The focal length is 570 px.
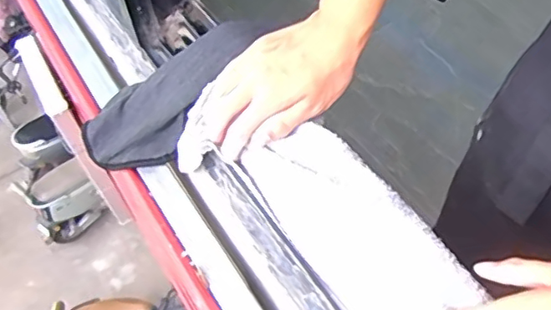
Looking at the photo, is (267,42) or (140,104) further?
(140,104)

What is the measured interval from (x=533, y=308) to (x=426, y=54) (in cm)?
129.6

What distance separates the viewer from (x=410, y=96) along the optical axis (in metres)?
1.54

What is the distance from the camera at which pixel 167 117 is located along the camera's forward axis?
1.836ft

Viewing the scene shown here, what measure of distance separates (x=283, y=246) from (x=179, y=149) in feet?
0.49

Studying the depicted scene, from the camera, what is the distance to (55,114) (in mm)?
1394

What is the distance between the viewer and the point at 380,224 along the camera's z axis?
0.43m

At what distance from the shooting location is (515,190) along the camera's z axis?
0.51m

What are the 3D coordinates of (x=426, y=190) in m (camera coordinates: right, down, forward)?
(0.371, 0.088, 1.391)

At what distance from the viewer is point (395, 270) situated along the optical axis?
1.381 ft

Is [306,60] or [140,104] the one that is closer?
[306,60]

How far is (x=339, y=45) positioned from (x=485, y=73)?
46.93 inches

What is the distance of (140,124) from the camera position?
21.99 inches

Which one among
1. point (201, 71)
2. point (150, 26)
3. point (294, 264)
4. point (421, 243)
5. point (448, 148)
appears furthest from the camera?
point (448, 148)

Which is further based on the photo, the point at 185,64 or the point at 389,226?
the point at 185,64

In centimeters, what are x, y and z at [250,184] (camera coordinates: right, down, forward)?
(-2.2, 2.5, 50.0)

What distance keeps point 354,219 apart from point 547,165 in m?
0.17

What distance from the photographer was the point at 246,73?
0.49 m

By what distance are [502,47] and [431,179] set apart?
443 millimetres

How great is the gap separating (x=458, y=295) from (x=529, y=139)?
167 millimetres

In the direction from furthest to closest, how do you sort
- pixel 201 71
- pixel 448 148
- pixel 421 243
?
pixel 448 148
pixel 201 71
pixel 421 243

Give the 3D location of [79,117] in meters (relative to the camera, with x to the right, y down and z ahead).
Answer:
(-0.490, -0.095, 1.427)

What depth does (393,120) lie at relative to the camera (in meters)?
1.50
